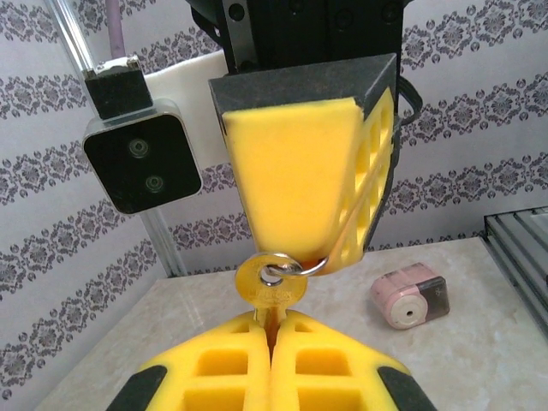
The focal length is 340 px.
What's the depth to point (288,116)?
7.8 cm.
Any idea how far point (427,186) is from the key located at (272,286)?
65.5 cm.
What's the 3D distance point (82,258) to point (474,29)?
82.0 cm.
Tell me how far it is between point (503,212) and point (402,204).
18.2 cm.
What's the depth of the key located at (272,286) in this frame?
7.7 cm.
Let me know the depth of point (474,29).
54.0 cm.
